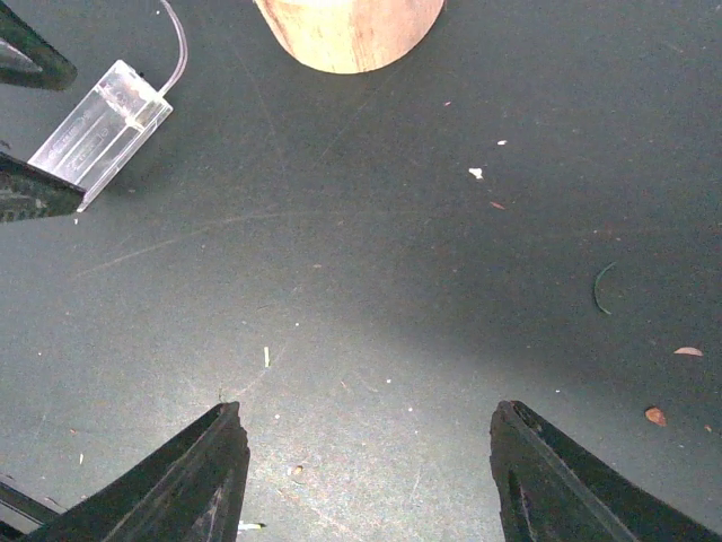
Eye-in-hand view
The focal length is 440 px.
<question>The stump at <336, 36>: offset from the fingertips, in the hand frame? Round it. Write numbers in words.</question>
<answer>left: one centimetre; up: eight centimetres; forward: fourteen centimetres</answer>
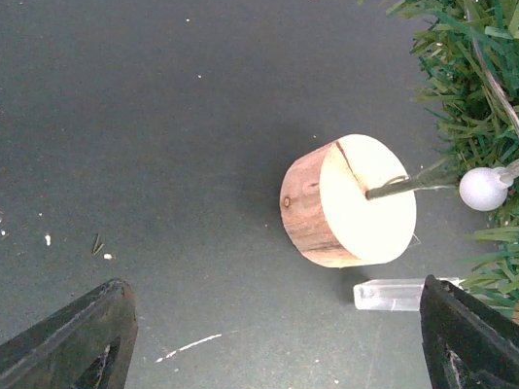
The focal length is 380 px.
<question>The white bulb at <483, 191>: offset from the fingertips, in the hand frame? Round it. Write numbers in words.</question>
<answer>right: seven centimetres; up: one centimetre; forward: four centimetres</answer>
